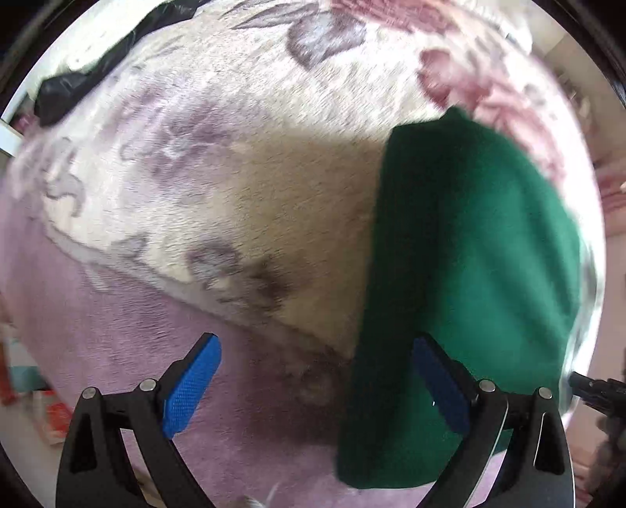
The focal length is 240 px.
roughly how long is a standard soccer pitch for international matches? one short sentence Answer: It's about 100 to 110 metres long.
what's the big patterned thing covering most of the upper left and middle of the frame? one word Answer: blanket
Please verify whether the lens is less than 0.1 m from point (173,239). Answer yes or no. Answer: No
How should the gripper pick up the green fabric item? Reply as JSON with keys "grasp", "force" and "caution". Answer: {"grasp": "pinch a folded edge through all the layers", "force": "gentle but firm", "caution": "lift slowly so it doesn't unfold, and avoid catching the cloth underneath"}
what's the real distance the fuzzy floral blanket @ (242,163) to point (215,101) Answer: 0.10 m
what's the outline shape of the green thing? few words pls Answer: roughly rectangular, with rounded corners
